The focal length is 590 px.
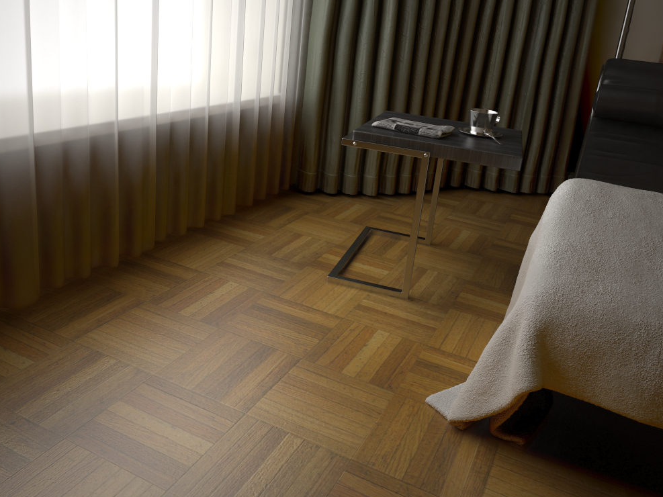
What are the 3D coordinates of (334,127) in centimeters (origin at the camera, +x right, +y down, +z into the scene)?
(1, -58, 278)

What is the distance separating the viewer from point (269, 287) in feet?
6.33

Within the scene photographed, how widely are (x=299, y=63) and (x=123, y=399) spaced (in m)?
1.71

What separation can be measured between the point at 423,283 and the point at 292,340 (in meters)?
0.61

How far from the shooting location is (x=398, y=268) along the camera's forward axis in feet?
7.13

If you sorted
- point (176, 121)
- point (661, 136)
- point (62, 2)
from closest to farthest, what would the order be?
point (62, 2) < point (176, 121) < point (661, 136)

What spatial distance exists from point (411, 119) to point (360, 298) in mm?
687

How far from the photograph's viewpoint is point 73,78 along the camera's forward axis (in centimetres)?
156

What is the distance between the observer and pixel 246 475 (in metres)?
1.19

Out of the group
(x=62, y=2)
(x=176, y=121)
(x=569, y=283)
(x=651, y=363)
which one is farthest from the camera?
(x=176, y=121)

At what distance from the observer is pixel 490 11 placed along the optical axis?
9.32 feet

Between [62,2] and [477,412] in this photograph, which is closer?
[477,412]

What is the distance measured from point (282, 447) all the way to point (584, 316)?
67 centimetres

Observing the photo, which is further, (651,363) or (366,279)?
(366,279)

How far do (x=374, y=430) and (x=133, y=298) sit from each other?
0.84m

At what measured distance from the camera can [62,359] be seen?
147 cm

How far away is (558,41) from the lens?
2960 mm

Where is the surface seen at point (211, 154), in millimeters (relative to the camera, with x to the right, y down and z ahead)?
(-458, -359, 2237)

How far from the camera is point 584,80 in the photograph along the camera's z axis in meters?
3.30

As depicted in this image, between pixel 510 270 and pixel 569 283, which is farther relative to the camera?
pixel 510 270

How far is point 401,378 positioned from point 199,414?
20.1 inches

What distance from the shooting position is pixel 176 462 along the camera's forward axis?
120cm

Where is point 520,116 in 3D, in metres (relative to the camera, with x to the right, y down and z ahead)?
(1.01, -0.70, 3.11)
